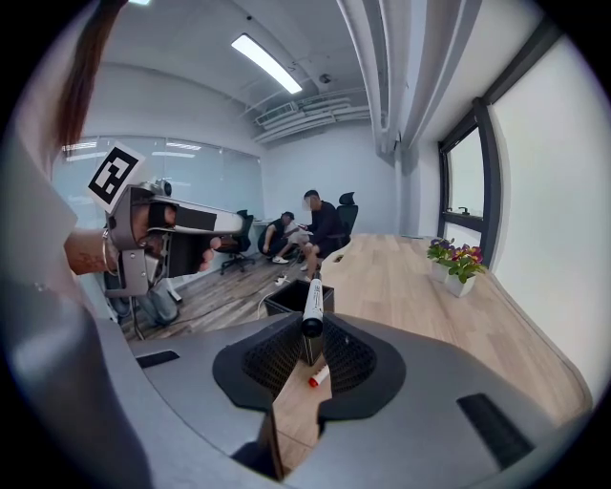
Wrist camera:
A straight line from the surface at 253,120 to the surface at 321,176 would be 7.2 ft long.
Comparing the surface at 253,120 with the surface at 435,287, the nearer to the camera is the surface at 435,287.
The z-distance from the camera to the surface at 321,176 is 9.3 ft.
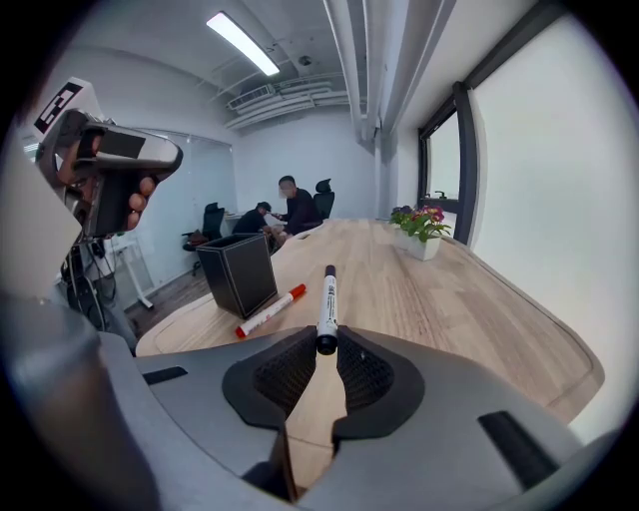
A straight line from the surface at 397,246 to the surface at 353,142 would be 8.8 ft long.
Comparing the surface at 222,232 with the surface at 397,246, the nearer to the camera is the surface at 397,246.
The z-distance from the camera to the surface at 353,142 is 7.6 ft.
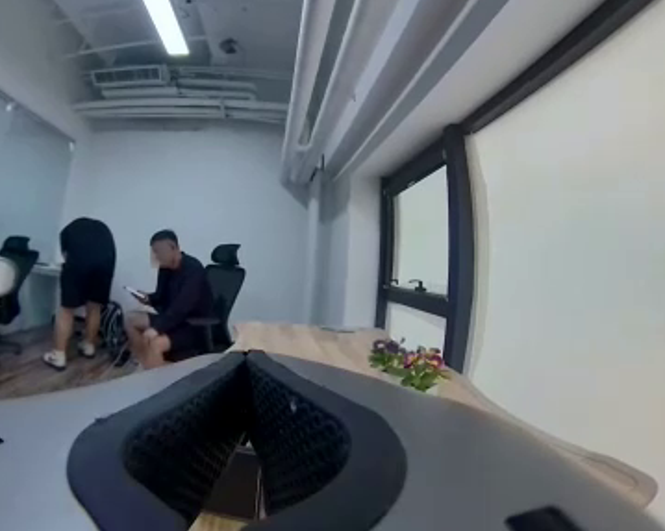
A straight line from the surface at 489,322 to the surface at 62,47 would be 14.5 ft long.
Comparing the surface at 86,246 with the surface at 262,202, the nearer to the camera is the surface at 86,246.
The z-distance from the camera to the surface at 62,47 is 5.0 ft.
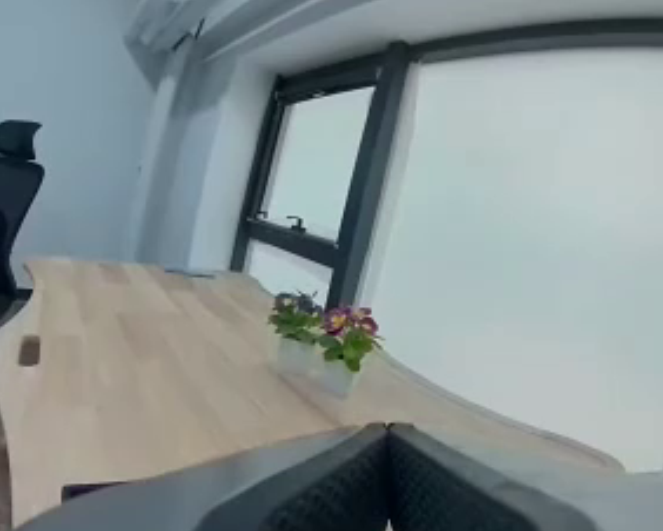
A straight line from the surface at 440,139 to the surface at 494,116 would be 0.7 ft long.
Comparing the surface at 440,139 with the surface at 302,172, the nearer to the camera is the surface at 440,139.
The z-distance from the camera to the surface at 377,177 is 4.3 ft.
